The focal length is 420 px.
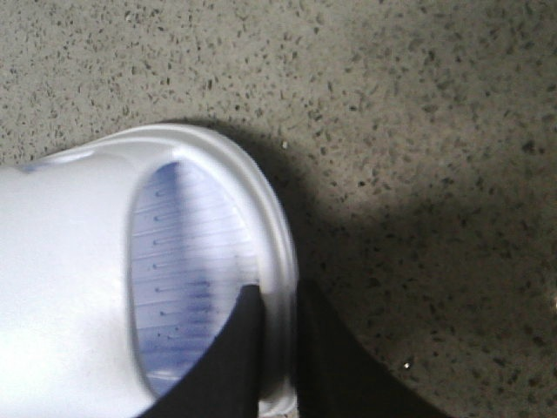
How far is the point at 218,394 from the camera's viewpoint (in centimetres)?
6.7

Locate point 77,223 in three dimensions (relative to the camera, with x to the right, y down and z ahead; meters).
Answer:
(-0.065, 0.007, 0.136)

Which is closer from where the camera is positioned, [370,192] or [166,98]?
[370,192]

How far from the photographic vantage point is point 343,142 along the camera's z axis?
0.449ft

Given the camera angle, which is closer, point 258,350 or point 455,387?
point 258,350

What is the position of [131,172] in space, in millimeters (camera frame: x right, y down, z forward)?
(-48, -9, 137)

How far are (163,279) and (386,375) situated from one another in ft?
0.322

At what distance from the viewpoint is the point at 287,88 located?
14.6 cm

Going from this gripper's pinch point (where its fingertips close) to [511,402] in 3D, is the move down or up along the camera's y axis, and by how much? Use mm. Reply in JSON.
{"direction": "down", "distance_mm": 22}

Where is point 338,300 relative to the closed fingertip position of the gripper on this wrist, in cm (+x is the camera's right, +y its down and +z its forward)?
(1.8, 0.0, 1.9)

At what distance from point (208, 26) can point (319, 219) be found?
0.084 m

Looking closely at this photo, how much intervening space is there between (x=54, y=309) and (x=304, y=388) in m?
0.100

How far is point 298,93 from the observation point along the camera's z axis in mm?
144

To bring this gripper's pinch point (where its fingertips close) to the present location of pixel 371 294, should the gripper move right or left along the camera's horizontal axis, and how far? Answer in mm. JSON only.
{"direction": "right", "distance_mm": 27}

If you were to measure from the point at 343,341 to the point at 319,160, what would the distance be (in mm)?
70

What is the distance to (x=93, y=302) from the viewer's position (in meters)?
0.128

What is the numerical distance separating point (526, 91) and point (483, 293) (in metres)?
0.056

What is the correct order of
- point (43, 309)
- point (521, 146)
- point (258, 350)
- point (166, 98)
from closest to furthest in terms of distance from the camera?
point (258, 350) → point (521, 146) → point (43, 309) → point (166, 98)

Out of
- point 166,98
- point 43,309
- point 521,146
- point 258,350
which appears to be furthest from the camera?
point 166,98

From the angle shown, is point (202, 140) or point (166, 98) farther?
point (166, 98)

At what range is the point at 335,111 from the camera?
138mm

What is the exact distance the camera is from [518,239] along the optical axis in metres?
0.115

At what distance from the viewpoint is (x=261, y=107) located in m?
0.150

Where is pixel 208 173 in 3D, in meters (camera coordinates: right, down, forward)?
(-0.023, -0.008, 0.133)

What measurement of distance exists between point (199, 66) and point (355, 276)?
0.316 feet

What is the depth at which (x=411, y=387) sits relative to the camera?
0.415ft

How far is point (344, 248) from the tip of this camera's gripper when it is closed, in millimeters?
31
